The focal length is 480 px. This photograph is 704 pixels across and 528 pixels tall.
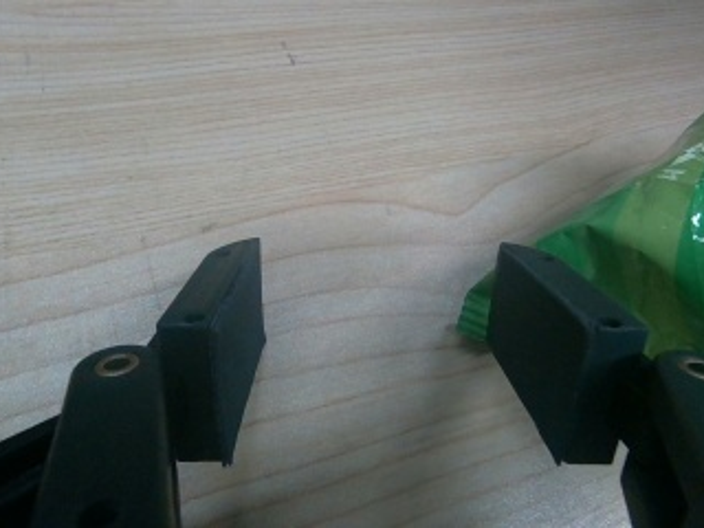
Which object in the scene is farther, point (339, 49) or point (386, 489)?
point (339, 49)

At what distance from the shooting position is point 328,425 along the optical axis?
0.099 m

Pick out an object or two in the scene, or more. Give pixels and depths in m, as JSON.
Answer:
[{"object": "table", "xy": [144, 133], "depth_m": 0.130}]

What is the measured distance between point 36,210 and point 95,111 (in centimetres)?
3.5

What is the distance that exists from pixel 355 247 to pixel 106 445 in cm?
7.9

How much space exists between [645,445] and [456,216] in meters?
0.077

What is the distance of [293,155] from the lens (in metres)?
0.134

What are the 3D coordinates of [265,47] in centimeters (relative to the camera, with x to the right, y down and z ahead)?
(-2.9, -7.1, 15.6)

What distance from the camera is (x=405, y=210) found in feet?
0.427

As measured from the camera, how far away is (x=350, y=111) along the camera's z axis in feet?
0.479

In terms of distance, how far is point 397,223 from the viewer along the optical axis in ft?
0.419

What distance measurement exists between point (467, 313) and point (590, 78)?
113 millimetres

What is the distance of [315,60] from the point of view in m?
0.156

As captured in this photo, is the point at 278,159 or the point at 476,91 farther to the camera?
the point at 476,91

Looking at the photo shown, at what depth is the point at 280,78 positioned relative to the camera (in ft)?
0.489

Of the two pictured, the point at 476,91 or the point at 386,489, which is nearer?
the point at 386,489

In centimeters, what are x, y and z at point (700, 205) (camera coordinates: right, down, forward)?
(5.9, -1.0, 8.2)

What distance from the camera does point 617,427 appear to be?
0.072 metres
